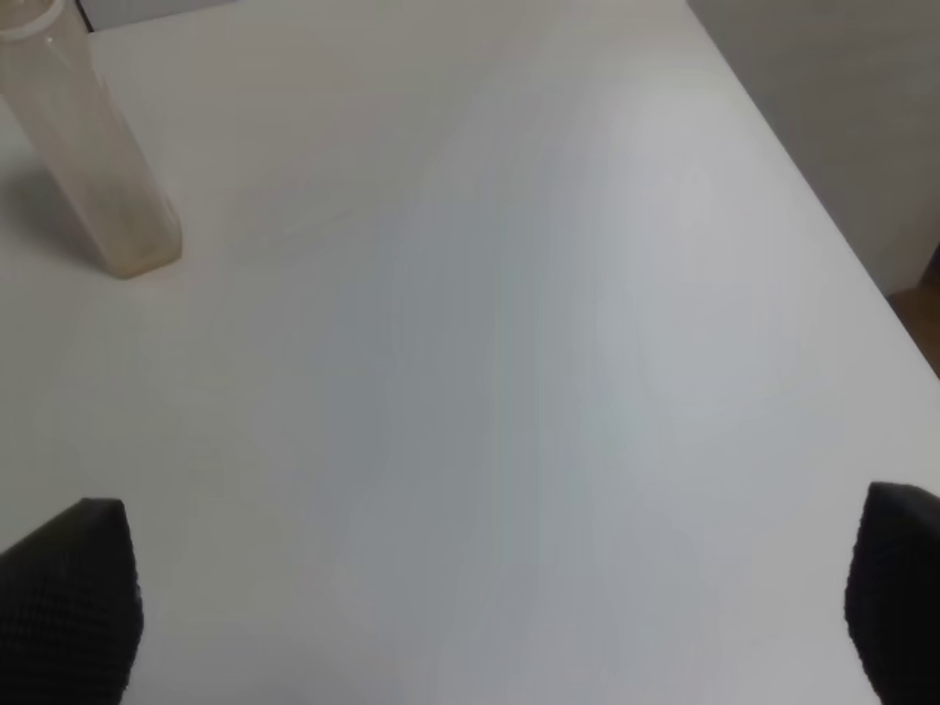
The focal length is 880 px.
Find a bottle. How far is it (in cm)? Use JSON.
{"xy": [94, 160], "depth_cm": 43.3}
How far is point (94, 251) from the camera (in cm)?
49.7
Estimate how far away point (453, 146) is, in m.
0.528
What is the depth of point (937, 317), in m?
1.288
